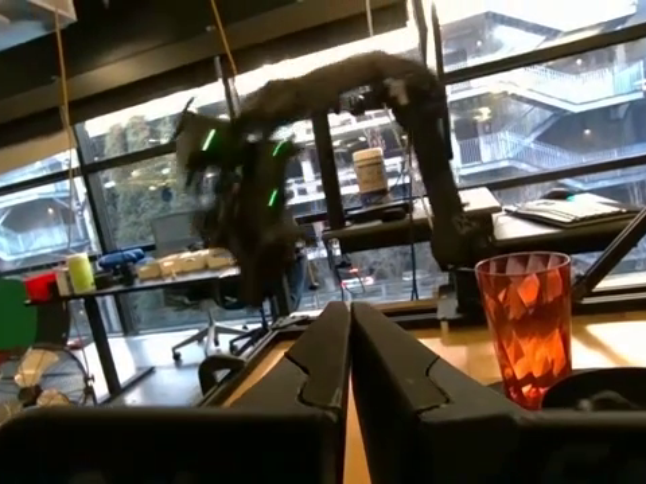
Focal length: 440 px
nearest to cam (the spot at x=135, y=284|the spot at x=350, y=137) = the spot at x=135, y=284
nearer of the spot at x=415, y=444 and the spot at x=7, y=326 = the spot at x=415, y=444
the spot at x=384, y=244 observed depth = 1.15 metres
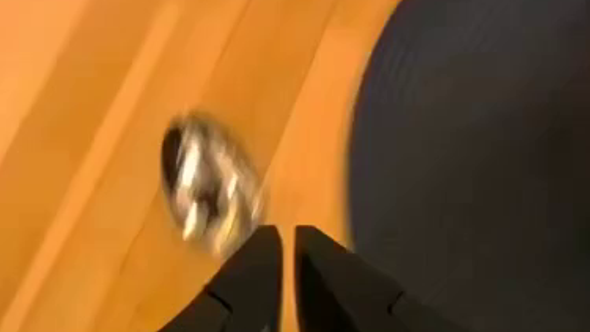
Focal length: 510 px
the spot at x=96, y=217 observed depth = 0.25 metres
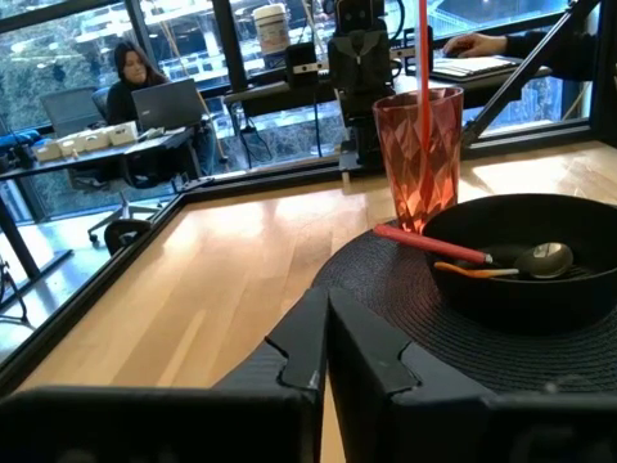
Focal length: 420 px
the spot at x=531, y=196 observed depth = 0.42 metres
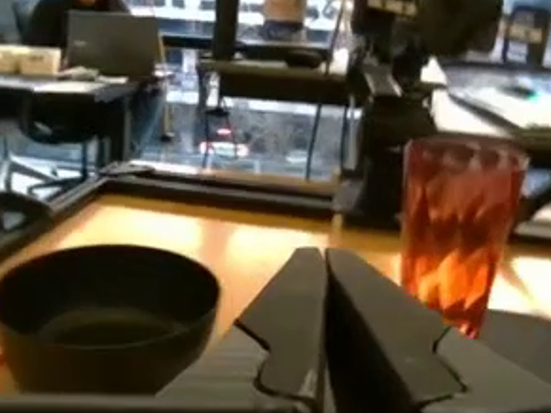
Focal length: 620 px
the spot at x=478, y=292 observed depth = 0.49 metres
